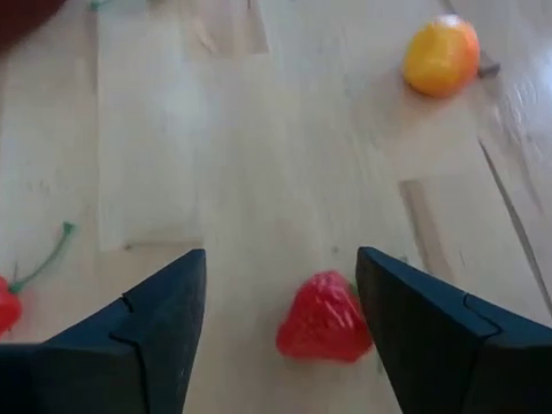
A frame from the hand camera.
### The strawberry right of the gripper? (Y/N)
Y

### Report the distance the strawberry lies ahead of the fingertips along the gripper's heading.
0.2 inches ahead.

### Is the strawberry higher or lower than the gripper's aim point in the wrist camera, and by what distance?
I'd say 0.9 inches down.

